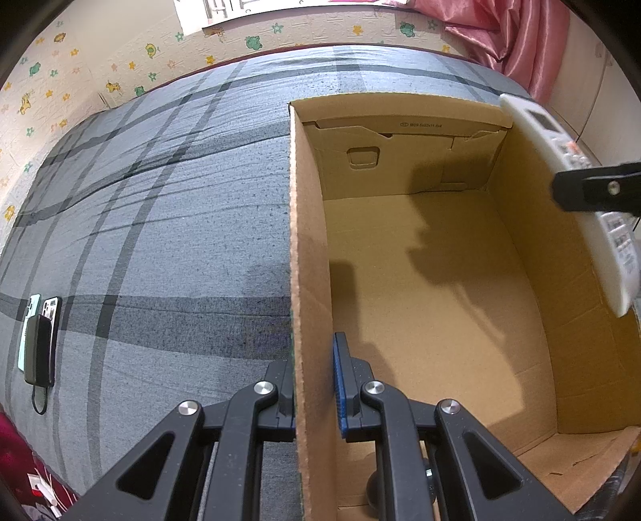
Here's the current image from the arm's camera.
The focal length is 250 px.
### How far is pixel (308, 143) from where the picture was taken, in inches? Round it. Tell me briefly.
Approximately 7 inches.

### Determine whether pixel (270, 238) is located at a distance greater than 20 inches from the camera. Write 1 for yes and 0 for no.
0

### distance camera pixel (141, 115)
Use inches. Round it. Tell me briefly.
Close to 19 inches.

